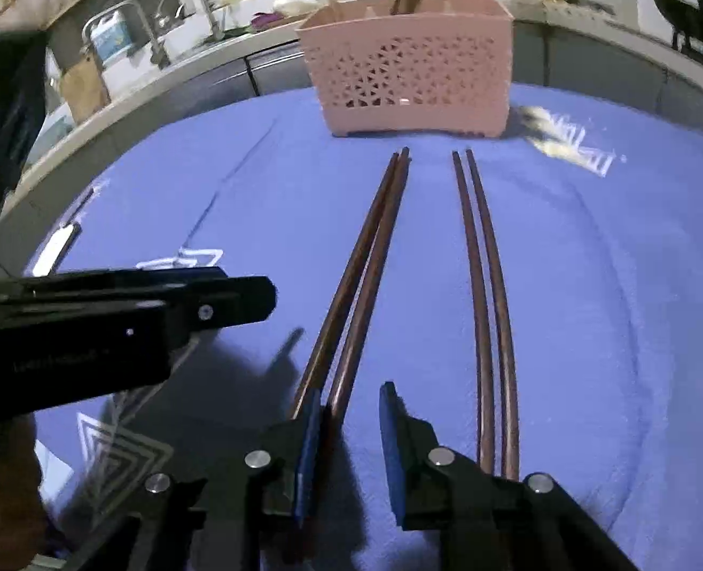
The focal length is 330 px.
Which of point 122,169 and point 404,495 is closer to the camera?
point 404,495

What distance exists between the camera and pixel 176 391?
0.149 m

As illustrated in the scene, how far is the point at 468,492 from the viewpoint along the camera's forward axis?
60mm

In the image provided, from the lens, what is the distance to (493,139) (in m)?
0.231

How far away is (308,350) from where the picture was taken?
0.483 ft

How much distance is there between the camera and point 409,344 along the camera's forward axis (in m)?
0.139

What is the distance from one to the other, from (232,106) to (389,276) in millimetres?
489

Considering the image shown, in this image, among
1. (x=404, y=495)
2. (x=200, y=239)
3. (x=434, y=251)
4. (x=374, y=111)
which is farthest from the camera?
(x=374, y=111)

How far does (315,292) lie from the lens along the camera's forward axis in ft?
0.545

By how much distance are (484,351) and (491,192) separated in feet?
0.365

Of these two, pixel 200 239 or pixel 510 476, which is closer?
pixel 510 476

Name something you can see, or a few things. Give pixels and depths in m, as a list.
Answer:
- pink basket [410, 75]: 0.211 m

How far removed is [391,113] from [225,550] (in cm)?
28.1

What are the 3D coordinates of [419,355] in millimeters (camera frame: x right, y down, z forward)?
(29, 29, 135)

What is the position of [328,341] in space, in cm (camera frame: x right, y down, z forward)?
(-1.0, 2.5, 14.6)

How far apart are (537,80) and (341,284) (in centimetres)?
91.8

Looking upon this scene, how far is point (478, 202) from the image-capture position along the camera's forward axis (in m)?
0.184

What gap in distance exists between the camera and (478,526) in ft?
0.163
